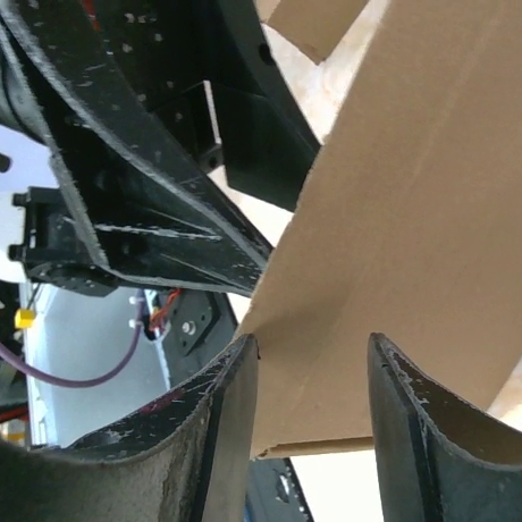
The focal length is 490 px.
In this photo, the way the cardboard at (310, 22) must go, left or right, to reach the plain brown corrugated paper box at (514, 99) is right.
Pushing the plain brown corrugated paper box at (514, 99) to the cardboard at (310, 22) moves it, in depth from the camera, farther
